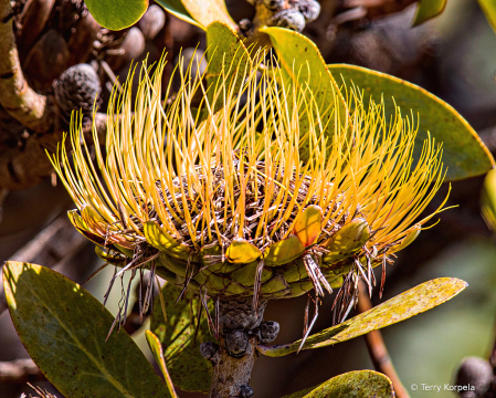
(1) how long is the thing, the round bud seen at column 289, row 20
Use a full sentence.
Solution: Taking its longest dimension, the round bud seen at column 289, row 20 measures about 1.1cm.
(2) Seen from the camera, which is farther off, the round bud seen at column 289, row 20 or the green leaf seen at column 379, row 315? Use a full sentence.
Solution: Of the round bud seen at column 289, row 20 and the green leaf seen at column 379, row 315, the one sitting further away is the round bud.
